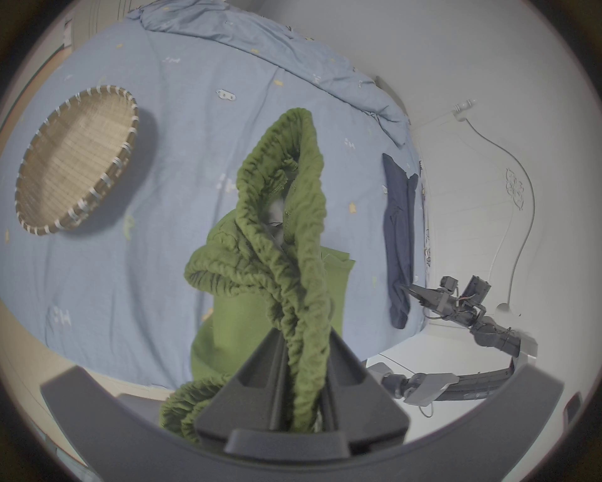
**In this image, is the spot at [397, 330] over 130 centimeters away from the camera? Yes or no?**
no

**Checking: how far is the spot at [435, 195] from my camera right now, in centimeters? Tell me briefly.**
The depth is 80.9 centimeters.

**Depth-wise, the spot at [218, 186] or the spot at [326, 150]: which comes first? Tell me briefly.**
Should be the spot at [218, 186].

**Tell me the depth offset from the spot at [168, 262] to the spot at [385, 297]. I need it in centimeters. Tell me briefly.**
Just about 29.3 centimeters.

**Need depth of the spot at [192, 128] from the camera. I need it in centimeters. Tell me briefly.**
Around 24.4 centimeters.

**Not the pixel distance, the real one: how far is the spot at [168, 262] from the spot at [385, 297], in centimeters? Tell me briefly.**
Approximately 60.9 centimeters.

